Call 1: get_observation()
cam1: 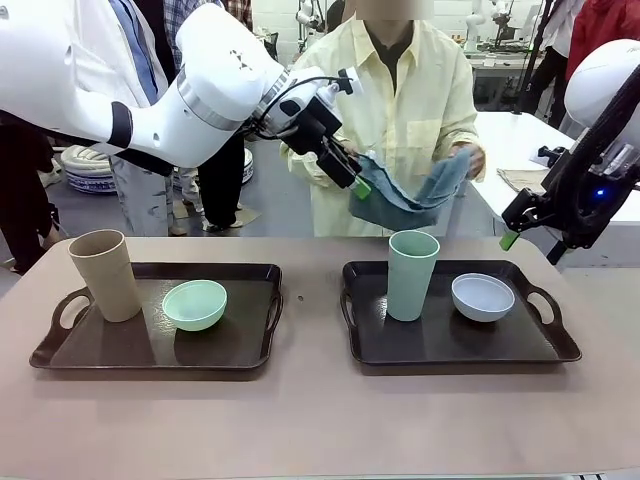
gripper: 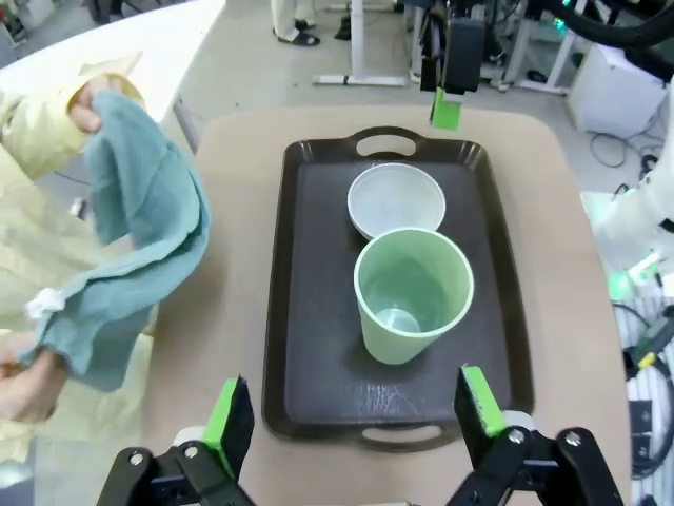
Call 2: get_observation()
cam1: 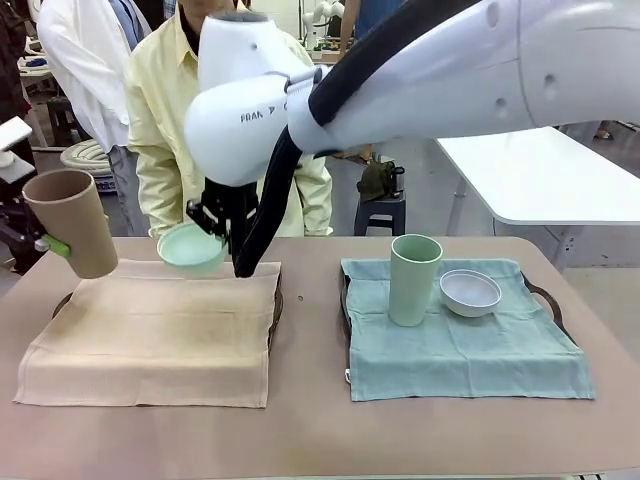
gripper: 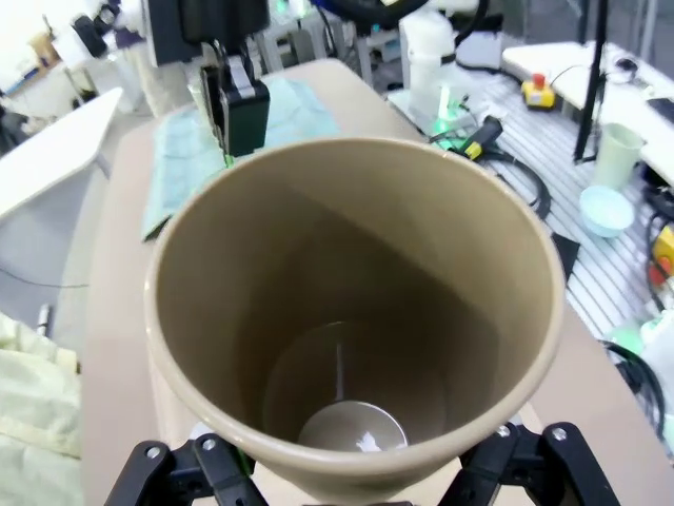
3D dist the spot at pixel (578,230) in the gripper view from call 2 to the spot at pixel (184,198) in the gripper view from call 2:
700 millimeters
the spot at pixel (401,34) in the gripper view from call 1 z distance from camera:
2238 millimeters
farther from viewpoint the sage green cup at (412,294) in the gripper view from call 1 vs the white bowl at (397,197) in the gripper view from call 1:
The white bowl
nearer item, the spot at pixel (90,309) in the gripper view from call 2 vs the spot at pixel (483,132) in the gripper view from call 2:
The spot at pixel (90,309) in the gripper view from call 2
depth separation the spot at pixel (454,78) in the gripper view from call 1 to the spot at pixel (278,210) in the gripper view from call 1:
204 millimeters
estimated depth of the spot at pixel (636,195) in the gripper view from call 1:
515 millimeters
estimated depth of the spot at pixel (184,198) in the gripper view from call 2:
584 millimeters
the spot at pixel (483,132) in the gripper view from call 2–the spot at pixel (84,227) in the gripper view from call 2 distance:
2449 millimeters
